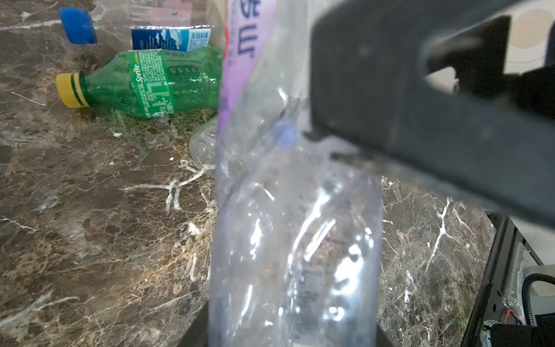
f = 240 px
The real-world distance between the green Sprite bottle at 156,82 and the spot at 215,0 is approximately 6 in.
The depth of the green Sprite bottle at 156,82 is 9 in.
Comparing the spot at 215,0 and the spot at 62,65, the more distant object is the spot at 215,0.
